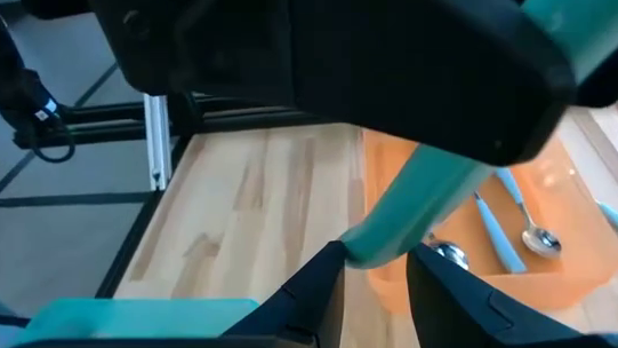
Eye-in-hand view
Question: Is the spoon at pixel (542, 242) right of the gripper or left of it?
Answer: For the spoon at pixel (542, 242), it's right.

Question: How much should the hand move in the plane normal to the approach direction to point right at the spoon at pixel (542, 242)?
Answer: Shift 6.4 in to the right and 3.9 in down.

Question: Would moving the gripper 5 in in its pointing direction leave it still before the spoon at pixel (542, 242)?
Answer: yep

